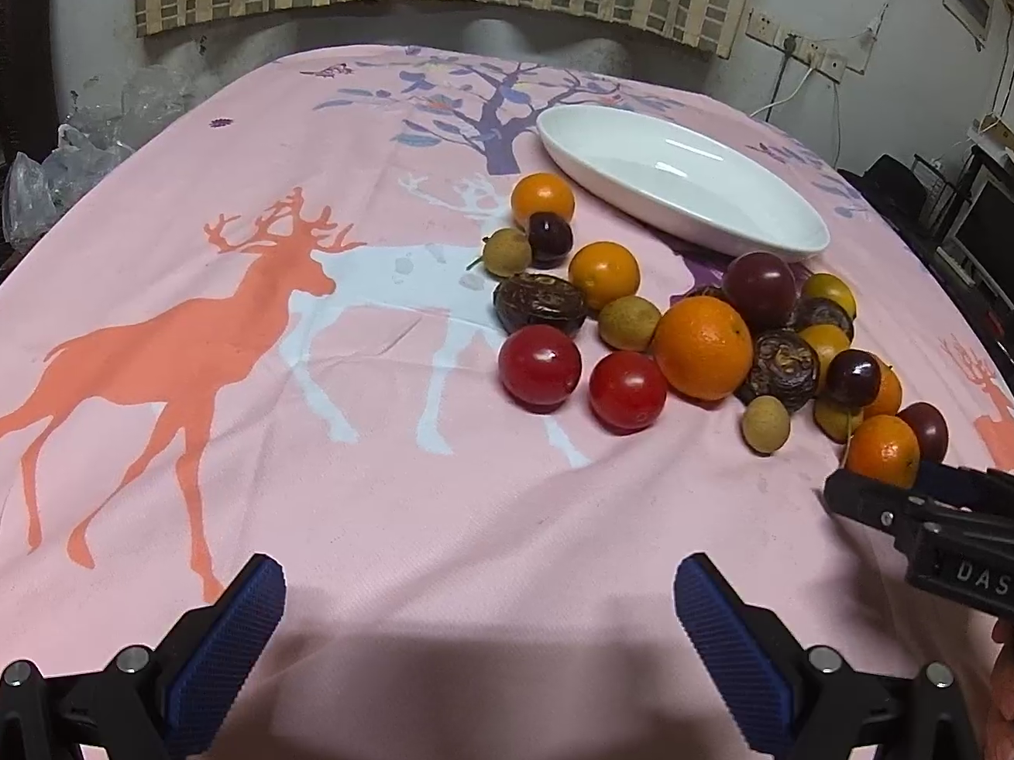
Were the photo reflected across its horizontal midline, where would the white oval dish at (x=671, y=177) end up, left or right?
right

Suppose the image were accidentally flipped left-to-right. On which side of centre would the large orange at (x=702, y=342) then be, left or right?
left

